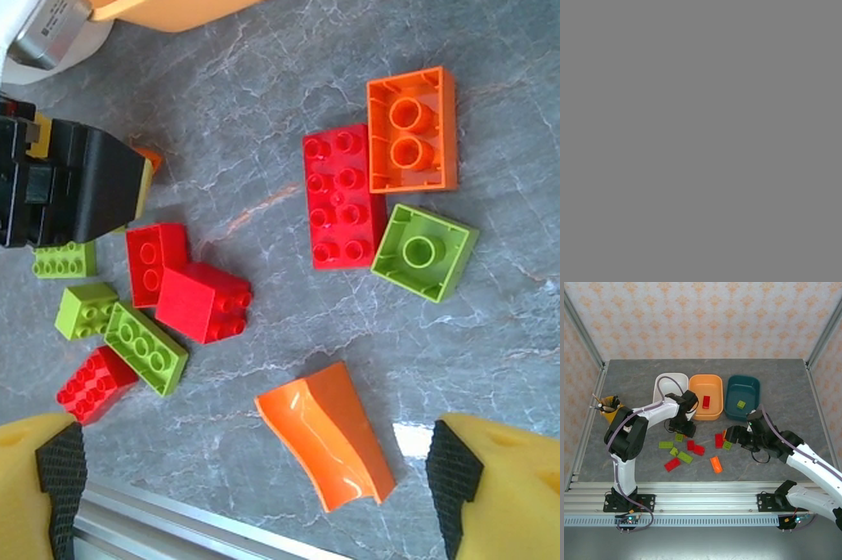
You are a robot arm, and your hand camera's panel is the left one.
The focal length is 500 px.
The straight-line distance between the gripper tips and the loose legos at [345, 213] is 6 in.
